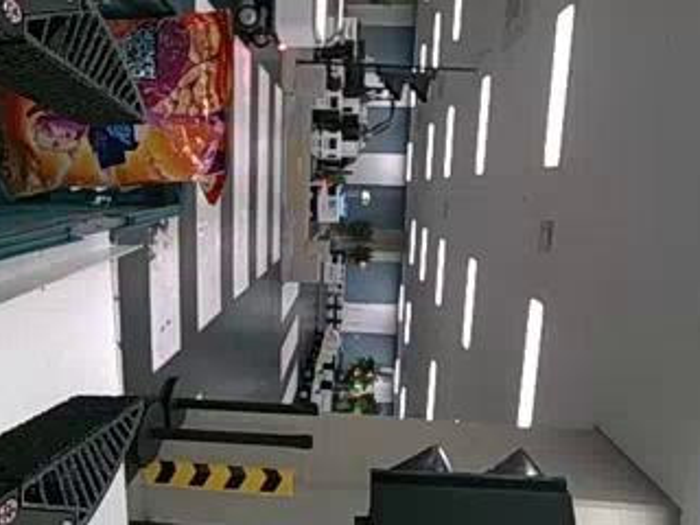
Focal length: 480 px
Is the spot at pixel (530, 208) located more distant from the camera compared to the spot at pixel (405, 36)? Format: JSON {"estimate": false}
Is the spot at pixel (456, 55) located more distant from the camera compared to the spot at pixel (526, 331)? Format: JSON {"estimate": true}
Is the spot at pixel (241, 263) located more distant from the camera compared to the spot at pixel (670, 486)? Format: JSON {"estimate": true}
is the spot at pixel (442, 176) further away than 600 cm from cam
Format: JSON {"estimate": true}
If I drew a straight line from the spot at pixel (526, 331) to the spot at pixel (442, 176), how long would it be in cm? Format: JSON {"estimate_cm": 505}
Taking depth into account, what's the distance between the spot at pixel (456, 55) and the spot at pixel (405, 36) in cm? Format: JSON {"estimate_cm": 497}
